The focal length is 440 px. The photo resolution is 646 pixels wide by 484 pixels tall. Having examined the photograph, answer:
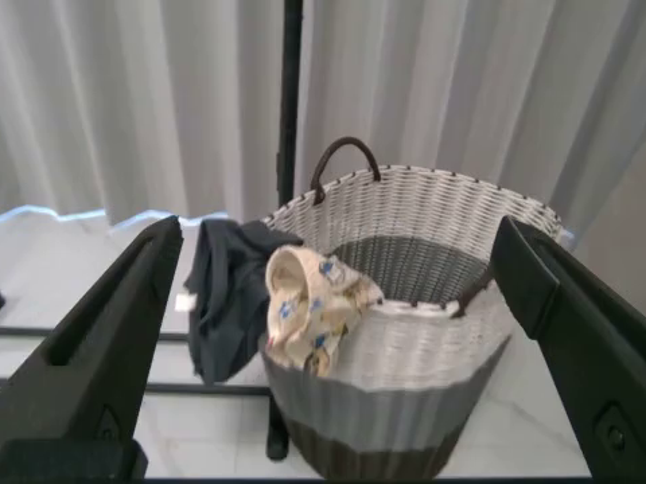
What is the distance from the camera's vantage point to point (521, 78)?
1.202 meters

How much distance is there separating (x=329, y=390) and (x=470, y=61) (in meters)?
0.989

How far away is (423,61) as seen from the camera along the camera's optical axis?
1186 mm

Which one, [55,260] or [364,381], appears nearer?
[364,381]

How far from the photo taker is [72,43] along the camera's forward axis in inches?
43.37

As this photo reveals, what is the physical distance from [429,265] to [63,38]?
3.619 feet

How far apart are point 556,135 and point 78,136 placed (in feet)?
4.738

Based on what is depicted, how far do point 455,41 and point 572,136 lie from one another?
0.491 m

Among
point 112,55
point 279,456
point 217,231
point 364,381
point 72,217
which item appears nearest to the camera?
point 217,231

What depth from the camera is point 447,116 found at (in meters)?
1.246

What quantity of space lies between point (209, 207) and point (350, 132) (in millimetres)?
524

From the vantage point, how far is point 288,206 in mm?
621

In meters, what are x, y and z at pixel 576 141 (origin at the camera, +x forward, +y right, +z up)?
(1.342, 0.775, 0.307)

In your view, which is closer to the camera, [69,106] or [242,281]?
[242,281]

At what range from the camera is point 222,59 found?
1.150 m

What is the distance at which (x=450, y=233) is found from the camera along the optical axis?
81.3cm

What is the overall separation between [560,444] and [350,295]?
0.691m

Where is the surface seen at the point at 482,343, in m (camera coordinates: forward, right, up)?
(0.530, 0.193, -0.124)

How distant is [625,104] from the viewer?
4.203ft

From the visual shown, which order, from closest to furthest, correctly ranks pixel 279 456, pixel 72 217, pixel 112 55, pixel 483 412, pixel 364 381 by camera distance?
pixel 364 381 < pixel 279 456 < pixel 483 412 < pixel 112 55 < pixel 72 217

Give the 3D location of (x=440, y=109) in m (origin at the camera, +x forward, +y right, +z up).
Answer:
(1.237, 0.333, 0.375)

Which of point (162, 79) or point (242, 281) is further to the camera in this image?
point (162, 79)

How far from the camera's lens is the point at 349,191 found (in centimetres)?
70.5
